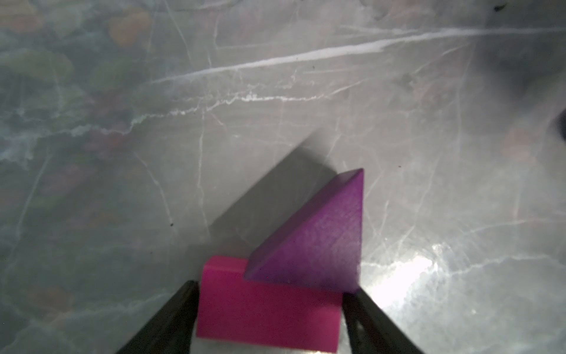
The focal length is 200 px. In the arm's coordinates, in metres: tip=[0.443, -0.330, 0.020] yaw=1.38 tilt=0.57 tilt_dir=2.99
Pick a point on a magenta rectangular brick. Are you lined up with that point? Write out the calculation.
Magenta rectangular brick: at (266, 315)
Spot straight below the gripper: (275, 289)
Gap right in the picture ≈ -0.003 m
Gap up in the picture ≈ -0.005 m
Picture right, in the arm's axes = (cos(yaw), sin(yaw)) = (cos(1.38), sin(1.38)) = (0.190, 0.982)
Picture up, in the arm's axes = (-sin(yaw), cos(yaw)) = (-0.982, 0.190)
Move = gap right × picture right + gap up × picture up = -0.003 × (0.190, 0.982) + (-0.005) × (-0.982, 0.190) = (0.004, -0.004) m
Goal = tip + move = (0.443, -0.330) + (0.004, -0.004) = (0.447, -0.334) m
Distance to move = √(0.004² + (-0.004)²) = 0.006 m
Lined up (within 0.02 m)? 0.006 < 0.02, so yes
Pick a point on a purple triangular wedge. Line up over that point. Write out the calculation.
Purple triangular wedge: at (312, 244)
Spot straight below the gripper: (275, 289)
Gap right in the picture ≈ 0.015 m
Gap up in the picture ≈ 0.023 m
Picture right, in the arm's axes = (cos(yaw), sin(yaw)) = (cos(1.38), sin(1.38)) = (0.190, 0.982)
Picture up, in the arm's axes = (-sin(yaw), cos(yaw)) = (-0.982, 0.190)
Move = gap right × picture right + gap up × picture up = 0.015 × (0.190, 0.982) + 0.023 × (-0.982, 0.190) = (-0.020, 0.019) m
Goal = tip + move = (0.443, -0.330) + (-0.020, 0.019) = (0.423, -0.311) m
Distance to move = √((-0.020)² + 0.019²) = 0.028 m
Lined up before moving (within 0.02 m)? 0.028 ≥ 0.02, so no
